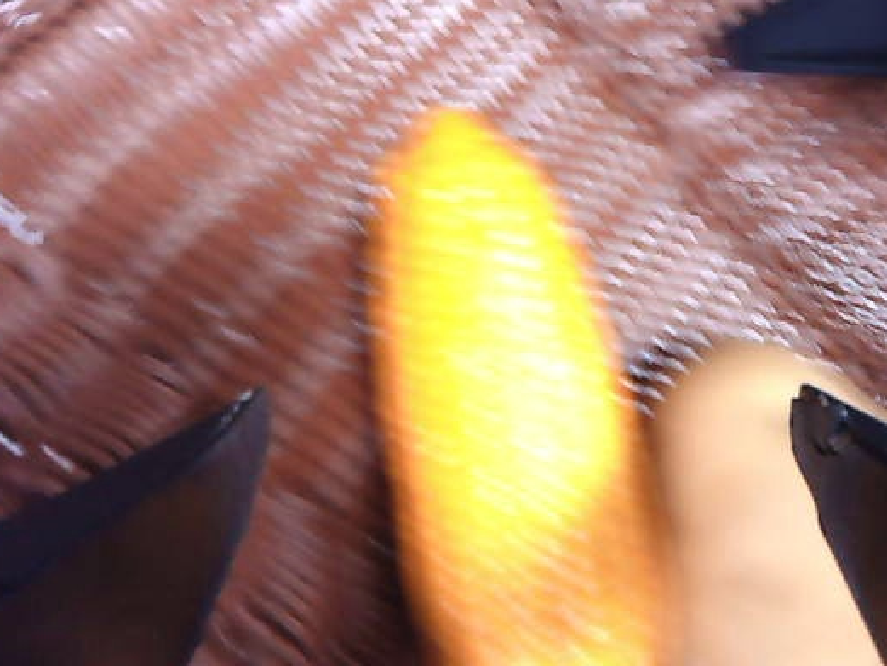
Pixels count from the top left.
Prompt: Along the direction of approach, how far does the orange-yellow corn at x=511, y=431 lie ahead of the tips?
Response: 0.040 m

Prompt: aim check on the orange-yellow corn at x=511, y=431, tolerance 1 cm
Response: No

